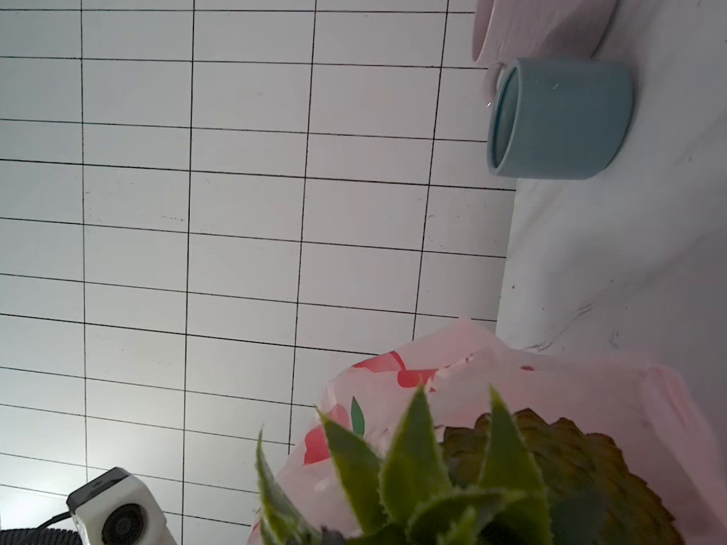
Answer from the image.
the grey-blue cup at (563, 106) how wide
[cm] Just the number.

9.8

